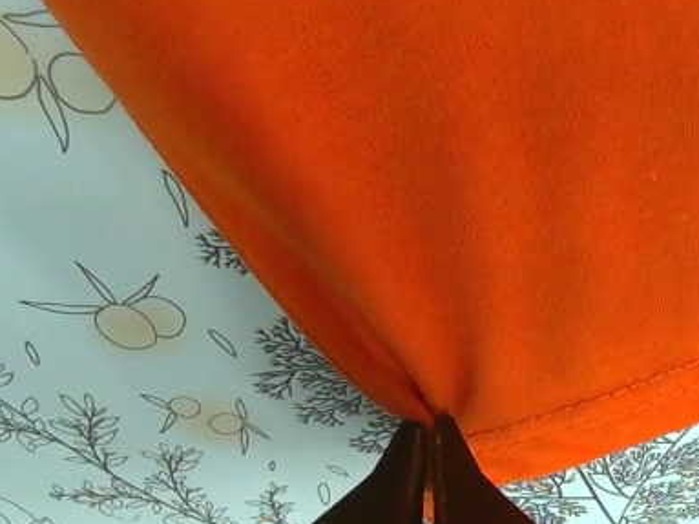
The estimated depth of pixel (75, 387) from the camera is 136 millimeters.
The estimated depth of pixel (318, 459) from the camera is 153 millimeters.
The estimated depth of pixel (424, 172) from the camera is 108 millimeters.
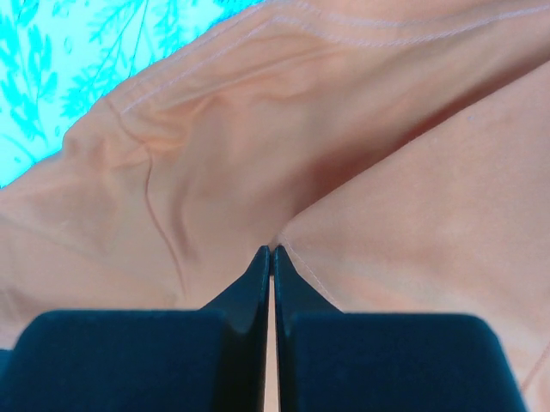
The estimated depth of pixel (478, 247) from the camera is 176 millimeters.
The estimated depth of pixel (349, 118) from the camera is 169 millimeters.
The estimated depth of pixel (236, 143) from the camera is 180 millimeters.
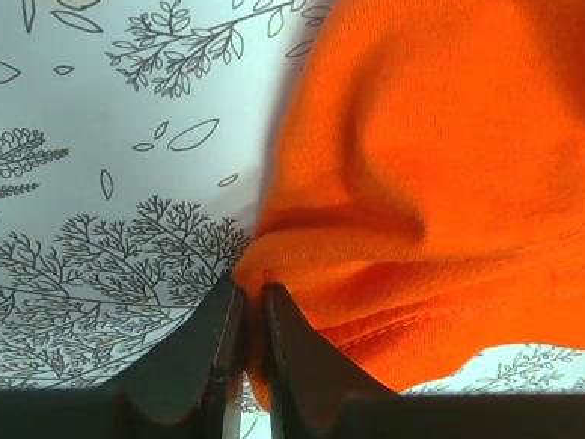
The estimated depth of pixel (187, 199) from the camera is 128 millimeters.
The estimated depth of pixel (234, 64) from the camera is 110 millimeters.
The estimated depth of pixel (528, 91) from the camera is 122 millimeters.
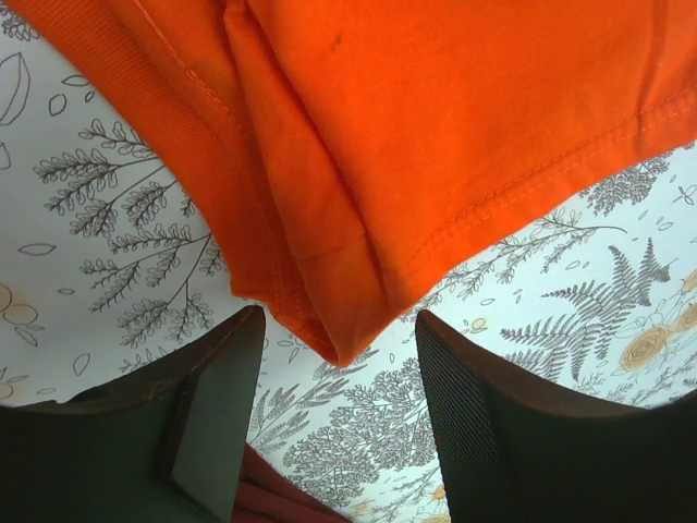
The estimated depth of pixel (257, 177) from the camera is 134 millimeters.
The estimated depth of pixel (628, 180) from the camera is 203 millimeters.
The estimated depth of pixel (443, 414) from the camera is 106 millimeters.
